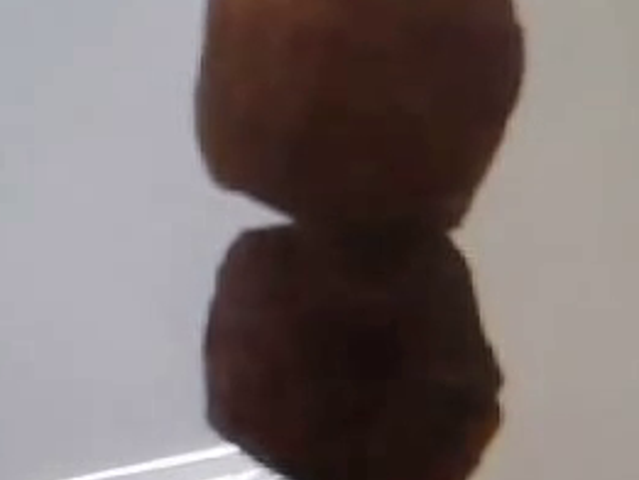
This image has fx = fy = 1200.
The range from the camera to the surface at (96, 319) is 10.3in.
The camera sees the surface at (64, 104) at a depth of 11.1in.
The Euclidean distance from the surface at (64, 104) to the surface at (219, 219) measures 1.8in.
